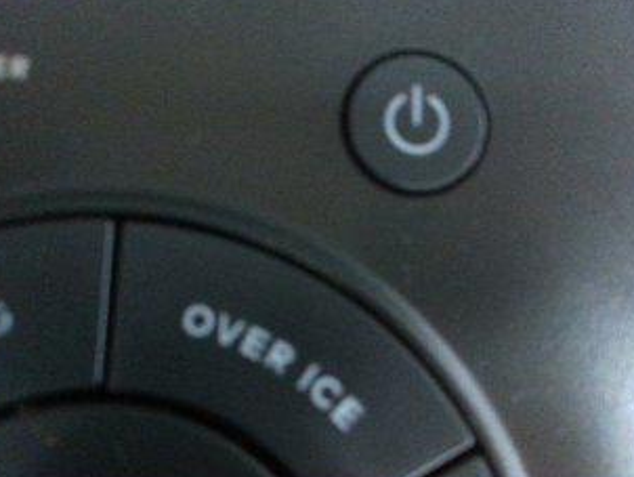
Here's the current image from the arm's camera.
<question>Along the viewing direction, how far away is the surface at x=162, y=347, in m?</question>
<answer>0.049 metres</answer>
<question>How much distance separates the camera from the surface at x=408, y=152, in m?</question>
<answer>0.054 metres</answer>
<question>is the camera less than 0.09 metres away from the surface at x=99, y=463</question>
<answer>yes</answer>
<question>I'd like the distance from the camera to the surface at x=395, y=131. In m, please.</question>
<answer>0.054 metres</answer>
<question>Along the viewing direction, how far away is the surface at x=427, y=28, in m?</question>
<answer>0.055 metres</answer>
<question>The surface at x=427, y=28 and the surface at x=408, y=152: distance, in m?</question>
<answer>0.011 metres</answer>
